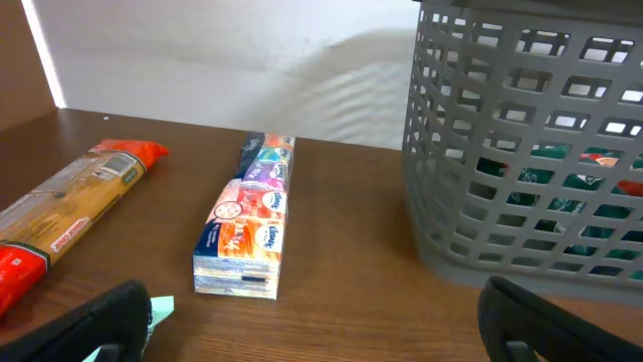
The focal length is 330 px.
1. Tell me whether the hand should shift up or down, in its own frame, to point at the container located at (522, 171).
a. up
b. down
b
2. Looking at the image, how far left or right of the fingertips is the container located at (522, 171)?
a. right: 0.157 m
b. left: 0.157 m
a
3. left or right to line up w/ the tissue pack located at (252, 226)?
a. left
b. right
a
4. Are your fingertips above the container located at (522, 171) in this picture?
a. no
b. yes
a
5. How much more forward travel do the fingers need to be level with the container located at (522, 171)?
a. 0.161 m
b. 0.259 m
a
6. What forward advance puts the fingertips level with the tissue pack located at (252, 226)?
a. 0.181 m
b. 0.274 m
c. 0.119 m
a
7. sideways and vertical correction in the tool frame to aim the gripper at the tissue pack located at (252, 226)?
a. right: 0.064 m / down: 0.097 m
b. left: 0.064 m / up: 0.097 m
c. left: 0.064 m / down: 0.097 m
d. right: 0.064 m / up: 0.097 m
c
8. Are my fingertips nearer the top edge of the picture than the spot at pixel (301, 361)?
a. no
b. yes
b
